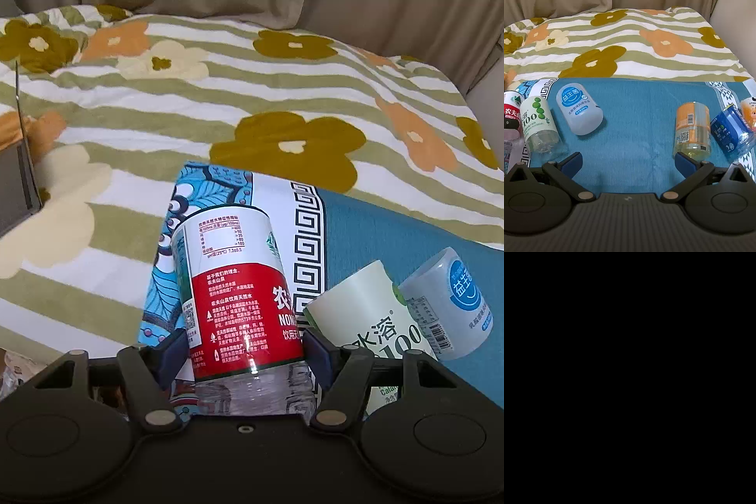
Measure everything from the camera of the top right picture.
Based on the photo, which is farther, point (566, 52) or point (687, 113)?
point (566, 52)

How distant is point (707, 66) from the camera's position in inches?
22.04

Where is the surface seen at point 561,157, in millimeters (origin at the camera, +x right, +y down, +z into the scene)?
(-118, 55, 225)

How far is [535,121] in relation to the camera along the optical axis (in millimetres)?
188

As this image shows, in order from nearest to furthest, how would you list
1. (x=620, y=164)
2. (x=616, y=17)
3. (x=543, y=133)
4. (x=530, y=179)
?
(x=530, y=179)
(x=543, y=133)
(x=620, y=164)
(x=616, y=17)

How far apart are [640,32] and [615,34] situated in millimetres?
127

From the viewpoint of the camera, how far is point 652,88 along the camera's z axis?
0.289 meters

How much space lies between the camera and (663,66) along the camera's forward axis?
536 millimetres

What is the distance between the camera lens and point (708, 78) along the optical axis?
0.447 m

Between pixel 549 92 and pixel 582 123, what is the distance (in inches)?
6.04

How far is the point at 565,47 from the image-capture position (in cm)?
66.0

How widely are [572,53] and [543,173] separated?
0.719 metres

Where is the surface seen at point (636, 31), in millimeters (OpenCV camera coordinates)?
(33, -472, 616)

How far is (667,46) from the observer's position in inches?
24.32

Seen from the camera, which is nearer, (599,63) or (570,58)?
(599,63)

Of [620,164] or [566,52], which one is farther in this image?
[566,52]

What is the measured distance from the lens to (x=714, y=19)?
32.74 inches

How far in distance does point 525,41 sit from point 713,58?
128.6cm

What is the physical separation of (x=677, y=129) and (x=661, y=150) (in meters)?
0.046

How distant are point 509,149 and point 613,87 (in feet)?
0.864

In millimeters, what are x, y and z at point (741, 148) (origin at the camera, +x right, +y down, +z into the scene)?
(181, 39, 181)

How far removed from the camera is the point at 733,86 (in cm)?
31.2

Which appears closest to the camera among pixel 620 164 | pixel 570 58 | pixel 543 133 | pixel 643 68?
pixel 543 133
